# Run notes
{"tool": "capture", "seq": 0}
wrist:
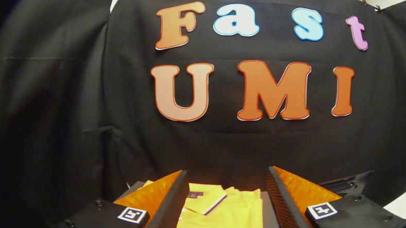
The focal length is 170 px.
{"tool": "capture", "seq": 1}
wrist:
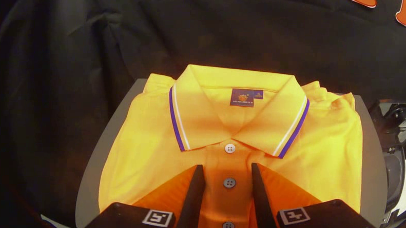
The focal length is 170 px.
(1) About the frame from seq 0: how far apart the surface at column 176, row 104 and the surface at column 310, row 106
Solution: Around 0.711 m.
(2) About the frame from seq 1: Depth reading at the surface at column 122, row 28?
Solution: Around 0.584 m.
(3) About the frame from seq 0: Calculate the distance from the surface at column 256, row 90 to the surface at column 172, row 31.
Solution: Around 0.597 m.
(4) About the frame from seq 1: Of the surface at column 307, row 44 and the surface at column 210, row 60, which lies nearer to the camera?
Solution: The surface at column 307, row 44.
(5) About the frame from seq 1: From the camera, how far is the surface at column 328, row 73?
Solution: Around 0.578 m.
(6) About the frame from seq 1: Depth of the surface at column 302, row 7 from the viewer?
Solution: Around 0.376 m.
